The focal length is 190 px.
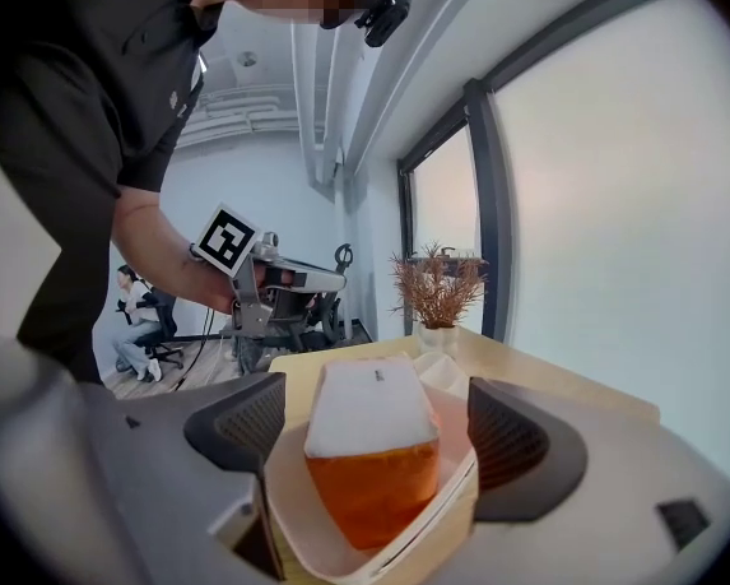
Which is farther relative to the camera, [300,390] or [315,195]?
[315,195]

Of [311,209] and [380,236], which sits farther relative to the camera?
[311,209]

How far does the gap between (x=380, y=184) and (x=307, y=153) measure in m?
0.78

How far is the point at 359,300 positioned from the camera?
2.49 meters

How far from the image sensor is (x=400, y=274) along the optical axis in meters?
0.44

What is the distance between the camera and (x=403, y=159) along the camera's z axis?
1390mm

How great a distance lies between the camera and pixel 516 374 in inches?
12.47

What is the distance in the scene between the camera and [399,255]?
1581 mm

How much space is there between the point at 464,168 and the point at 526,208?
1.361 ft

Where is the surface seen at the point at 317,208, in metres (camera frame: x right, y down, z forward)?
(-0.627, -1.102, 2.377)

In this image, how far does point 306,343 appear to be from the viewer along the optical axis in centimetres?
142.9

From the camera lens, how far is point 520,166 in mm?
545

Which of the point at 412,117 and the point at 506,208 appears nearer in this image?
the point at 506,208

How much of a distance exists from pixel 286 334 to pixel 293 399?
1.08 meters

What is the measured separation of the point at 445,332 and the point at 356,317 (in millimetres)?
2318

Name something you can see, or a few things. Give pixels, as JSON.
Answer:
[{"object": "tissue pack", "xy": [372, 453]}]

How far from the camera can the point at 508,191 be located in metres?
0.61

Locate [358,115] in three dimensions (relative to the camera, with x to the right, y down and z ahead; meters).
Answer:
(-0.060, -1.273, 1.085)
